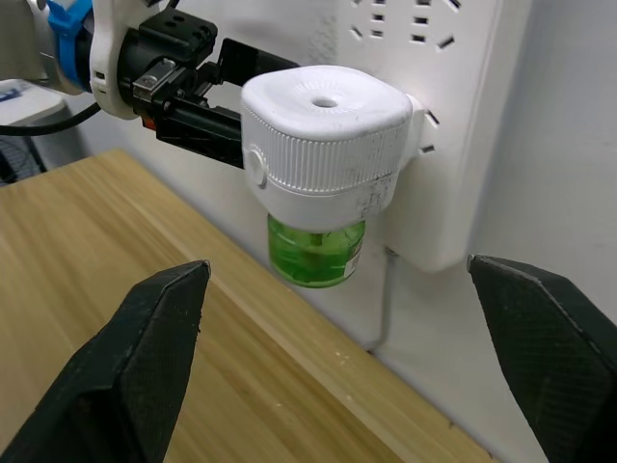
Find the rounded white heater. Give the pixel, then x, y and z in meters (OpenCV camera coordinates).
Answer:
(328,130), at (0.006, -0.031, 0.118)

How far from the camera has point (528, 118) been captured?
0.17m

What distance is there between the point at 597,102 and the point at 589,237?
6.4 cm

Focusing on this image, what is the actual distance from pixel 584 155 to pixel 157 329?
0.19 meters

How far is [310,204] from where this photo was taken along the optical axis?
135 millimetres

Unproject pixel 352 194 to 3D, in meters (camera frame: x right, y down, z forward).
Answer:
(0.016, -0.013, 0.138)

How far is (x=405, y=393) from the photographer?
0.33m

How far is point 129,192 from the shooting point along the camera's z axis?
0.51 meters

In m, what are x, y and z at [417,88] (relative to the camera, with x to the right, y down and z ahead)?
(0.050, -0.065, 0.172)

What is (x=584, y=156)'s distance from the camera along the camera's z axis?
0.17 m

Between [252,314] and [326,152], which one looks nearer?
[326,152]

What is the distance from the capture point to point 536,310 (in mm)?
75

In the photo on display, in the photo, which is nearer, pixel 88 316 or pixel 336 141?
pixel 336 141

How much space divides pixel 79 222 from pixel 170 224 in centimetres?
10.8

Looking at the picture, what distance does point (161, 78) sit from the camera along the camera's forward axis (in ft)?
0.60

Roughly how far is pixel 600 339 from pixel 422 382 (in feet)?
0.98

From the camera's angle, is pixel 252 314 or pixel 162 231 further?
pixel 162 231

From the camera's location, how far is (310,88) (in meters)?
0.15
